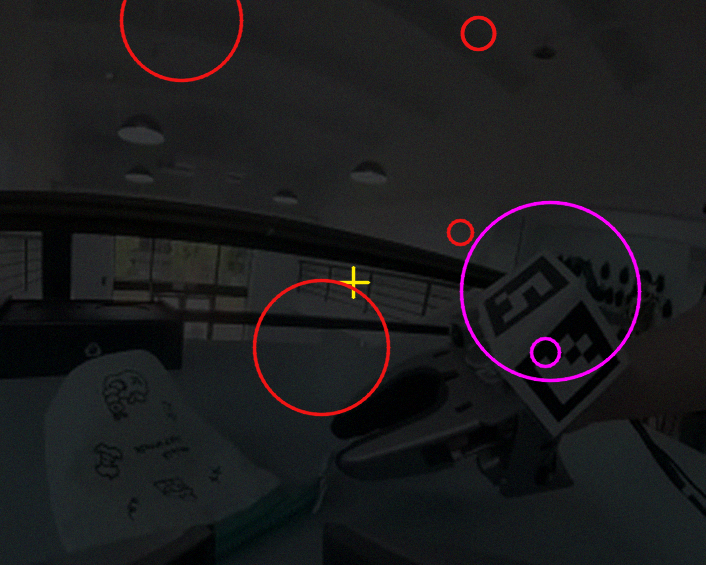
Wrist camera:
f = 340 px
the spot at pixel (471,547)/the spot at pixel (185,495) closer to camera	The spot at pixel (185,495)
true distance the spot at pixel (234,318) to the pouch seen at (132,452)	59.8 centimetres
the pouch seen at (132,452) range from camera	17.2 centimetres
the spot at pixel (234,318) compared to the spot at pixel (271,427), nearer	The spot at pixel (271,427)
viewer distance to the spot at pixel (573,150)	449.1 centimetres
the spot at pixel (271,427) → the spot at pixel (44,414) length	23.4 centimetres
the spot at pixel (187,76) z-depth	405.9 centimetres
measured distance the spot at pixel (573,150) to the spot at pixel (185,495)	568.1 centimetres
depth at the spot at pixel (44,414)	22.7 centimetres
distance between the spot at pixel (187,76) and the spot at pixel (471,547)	535.3 centimetres
